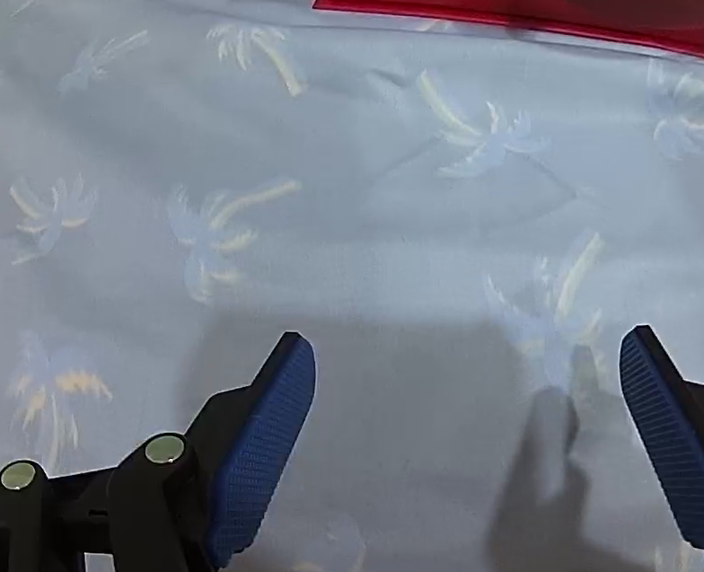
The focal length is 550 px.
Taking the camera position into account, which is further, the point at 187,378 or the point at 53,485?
the point at 187,378

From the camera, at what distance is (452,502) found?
129 mm

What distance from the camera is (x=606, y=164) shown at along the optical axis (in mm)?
172

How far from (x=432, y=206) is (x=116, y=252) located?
10.7 cm

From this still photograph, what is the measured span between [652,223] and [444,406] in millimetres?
90

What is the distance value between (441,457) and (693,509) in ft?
0.235

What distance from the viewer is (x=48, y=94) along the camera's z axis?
0.225 metres

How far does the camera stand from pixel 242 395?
9.9 centimetres

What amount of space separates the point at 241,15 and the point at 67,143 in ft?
0.336

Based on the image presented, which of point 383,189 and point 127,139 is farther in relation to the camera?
point 127,139

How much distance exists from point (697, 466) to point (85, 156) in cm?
21.9

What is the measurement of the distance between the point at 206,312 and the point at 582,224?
0.389 ft

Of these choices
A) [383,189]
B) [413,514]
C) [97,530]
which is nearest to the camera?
[97,530]

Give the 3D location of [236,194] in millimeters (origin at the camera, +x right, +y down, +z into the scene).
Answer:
(-39, -29, 182)

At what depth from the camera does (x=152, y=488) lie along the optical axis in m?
0.076

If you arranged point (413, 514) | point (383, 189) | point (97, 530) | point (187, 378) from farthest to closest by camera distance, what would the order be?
point (383, 189), point (187, 378), point (413, 514), point (97, 530)

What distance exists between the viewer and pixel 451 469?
5.22 inches

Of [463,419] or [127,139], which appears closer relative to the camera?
[463,419]

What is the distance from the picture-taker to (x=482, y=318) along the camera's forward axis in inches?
5.96

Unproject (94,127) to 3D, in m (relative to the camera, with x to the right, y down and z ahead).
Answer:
(-0.110, -0.060, 0.208)

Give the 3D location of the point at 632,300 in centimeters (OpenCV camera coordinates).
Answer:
(8.1, 0.6, 14.7)

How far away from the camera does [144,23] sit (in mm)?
237

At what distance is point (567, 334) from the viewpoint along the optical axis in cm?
14.6
